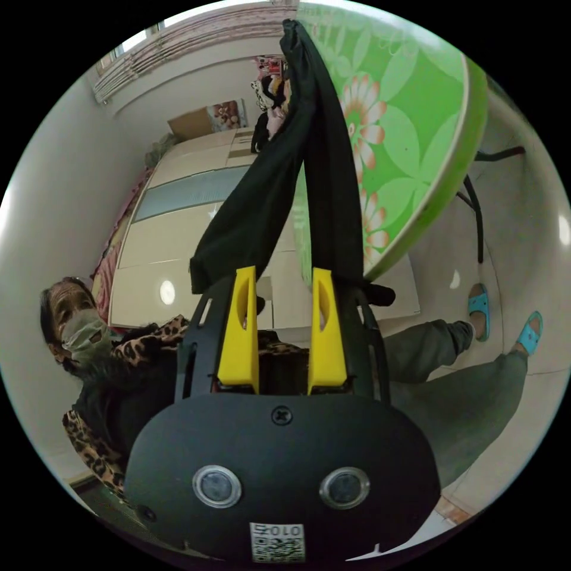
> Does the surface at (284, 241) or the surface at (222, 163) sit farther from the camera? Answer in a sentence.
I'd go with the surface at (222, 163).
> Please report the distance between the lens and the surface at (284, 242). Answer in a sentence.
The camera is 1.24 metres from the surface at (284, 242).
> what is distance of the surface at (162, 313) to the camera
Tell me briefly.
Somewhere near 1.10 metres.
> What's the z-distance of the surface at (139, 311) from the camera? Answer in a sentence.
The depth is 1.09 metres.
